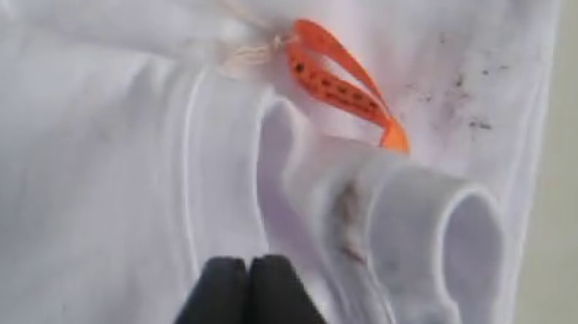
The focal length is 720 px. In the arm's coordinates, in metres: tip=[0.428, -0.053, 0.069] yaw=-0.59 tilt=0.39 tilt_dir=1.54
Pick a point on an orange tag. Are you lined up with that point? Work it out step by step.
Orange tag: at (311, 43)
Where the gripper would land: (301, 215)
Offset right in the image ≈ 0.002 m
Offset up in the image ≈ 0.049 m
Image right, in the arm's axes = (cos(yaw), sin(yaw)) = (cos(-0.59), sin(-0.59)) = (0.831, -0.556)
Image up, in the arm's axes = (-sin(yaw), cos(yaw)) = (0.556, 0.831)
Move = offset right · image right + offset up · image up = 0.002 · (0.831, -0.556) + 0.049 · (0.556, 0.831) = (0.029, 0.040) m
Target = tip + move = (0.428, -0.053) + (0.029, 0.040) = (0.457, -0.013) m
Length of the move = √(0.029² + 0.040²) = 0.049 m
Lined up (within 0.02 m)? 0.049 ≥ 0.02, so no
